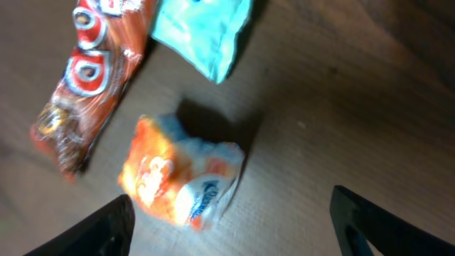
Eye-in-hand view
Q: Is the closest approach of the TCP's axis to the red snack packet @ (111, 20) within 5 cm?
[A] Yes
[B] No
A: B
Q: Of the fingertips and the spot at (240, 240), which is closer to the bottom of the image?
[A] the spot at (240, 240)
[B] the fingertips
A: A
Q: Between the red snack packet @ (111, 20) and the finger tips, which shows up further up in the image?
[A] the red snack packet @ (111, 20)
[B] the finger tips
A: A
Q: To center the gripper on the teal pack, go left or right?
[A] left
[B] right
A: A
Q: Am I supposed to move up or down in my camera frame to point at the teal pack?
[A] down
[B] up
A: B
